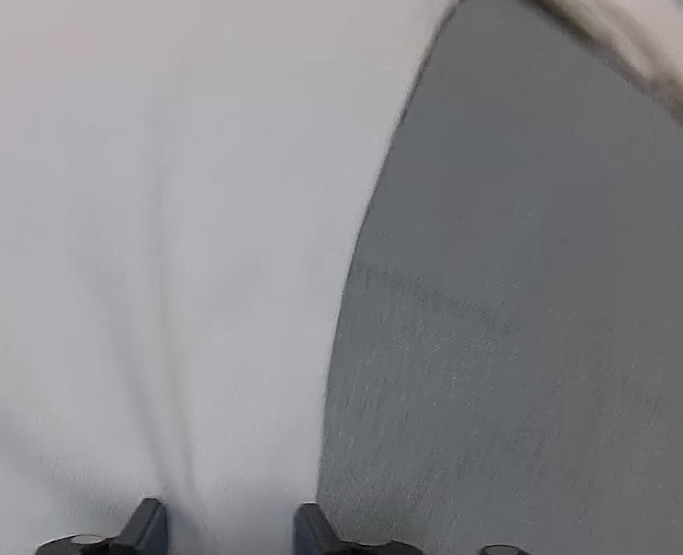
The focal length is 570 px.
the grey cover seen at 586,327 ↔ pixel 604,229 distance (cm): 5
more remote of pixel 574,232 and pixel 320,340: pixel 574,232
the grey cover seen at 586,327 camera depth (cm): 23
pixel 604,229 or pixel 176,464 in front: pixel 176,464
